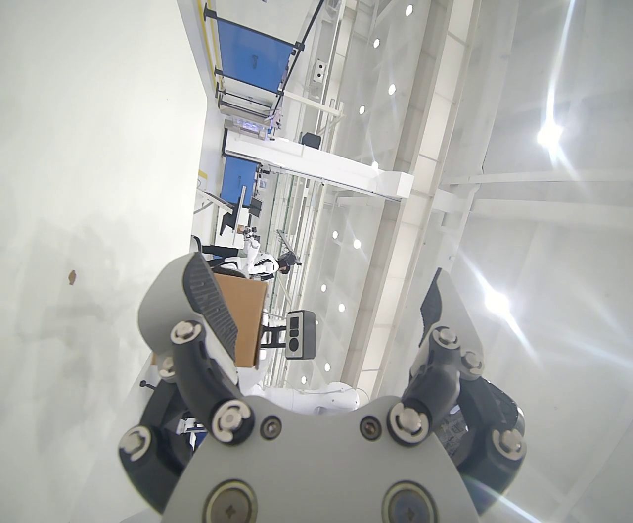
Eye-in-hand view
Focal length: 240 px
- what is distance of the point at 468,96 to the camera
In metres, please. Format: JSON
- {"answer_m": 4.317}
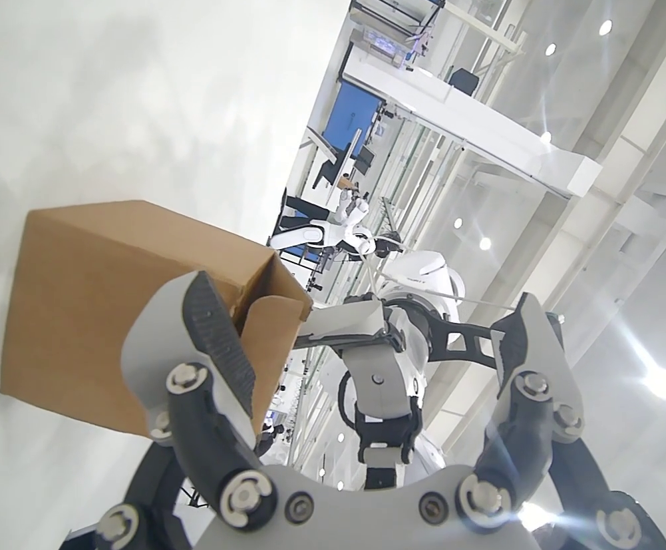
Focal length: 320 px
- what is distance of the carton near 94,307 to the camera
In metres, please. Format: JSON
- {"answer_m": 0.127}
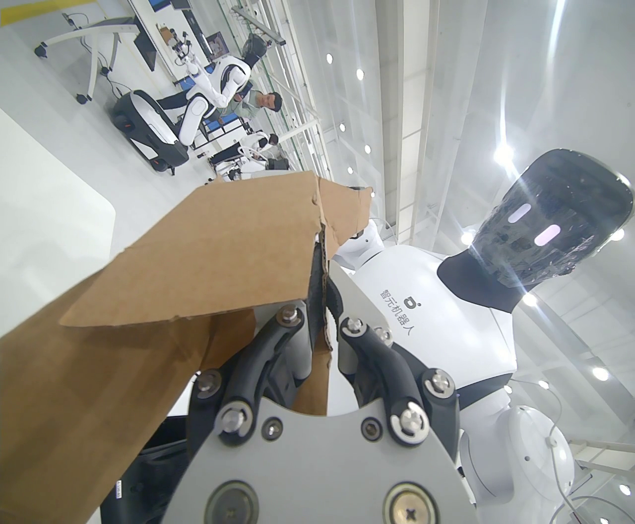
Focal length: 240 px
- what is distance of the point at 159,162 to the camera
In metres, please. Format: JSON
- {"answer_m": 2.285}
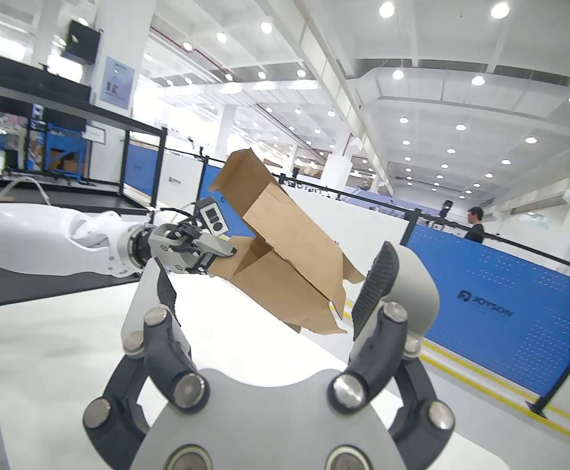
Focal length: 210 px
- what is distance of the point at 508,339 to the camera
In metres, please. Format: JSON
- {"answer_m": 1.454}
